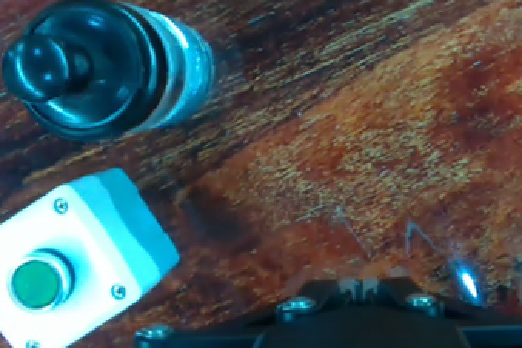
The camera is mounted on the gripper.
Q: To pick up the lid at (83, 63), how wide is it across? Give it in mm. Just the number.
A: 62
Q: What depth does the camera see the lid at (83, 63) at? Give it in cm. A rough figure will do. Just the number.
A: 29
